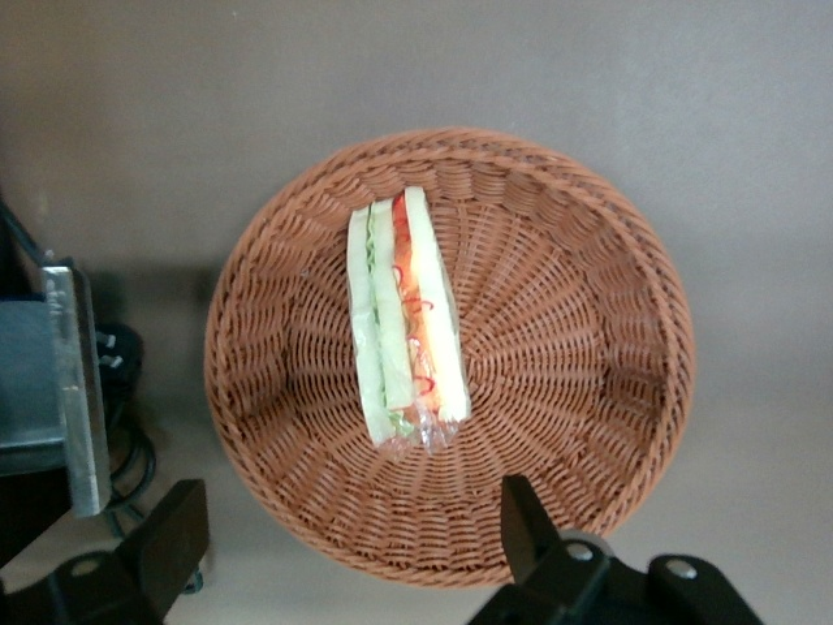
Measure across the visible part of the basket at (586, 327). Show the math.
Real size: about 29.1 cm
Edges: (229, 457), (665, 253)
Apparent size = sqrt((665 - 229)^2 + (457 - 253)^2) = 481 px
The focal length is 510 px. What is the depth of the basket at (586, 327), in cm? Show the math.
Distance from the camera = focal length * real size / apparent size = 510 * 29.1 / 481 = 30.9 cm
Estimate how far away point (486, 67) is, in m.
0.30
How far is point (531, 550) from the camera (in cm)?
11.6
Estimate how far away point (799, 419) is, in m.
0.35
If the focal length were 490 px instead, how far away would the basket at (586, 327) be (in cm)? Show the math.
Distance from the camera = focal length * real size / apparent size = 490 * 29.1 / 481 = 29.6 cm
